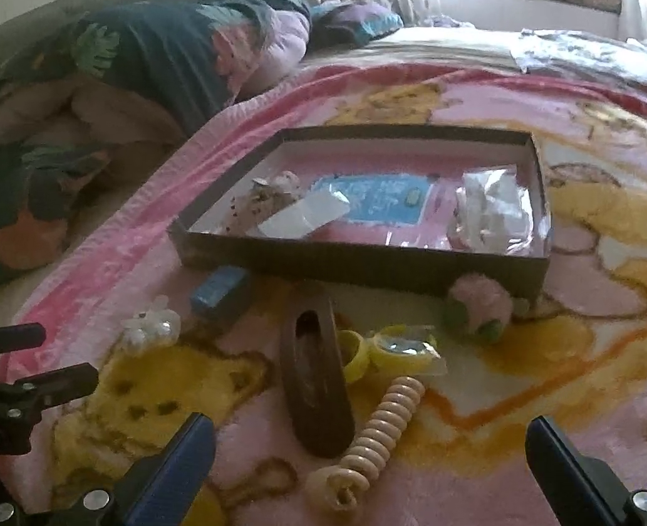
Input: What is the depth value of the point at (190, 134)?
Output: Close to 22.8 inches.
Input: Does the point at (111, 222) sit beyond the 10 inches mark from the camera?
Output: yes
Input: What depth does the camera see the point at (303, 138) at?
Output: The depth is 18.4 inches.
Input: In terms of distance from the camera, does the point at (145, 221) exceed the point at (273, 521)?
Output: yes
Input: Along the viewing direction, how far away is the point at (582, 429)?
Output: 5.9 inches, roughly.
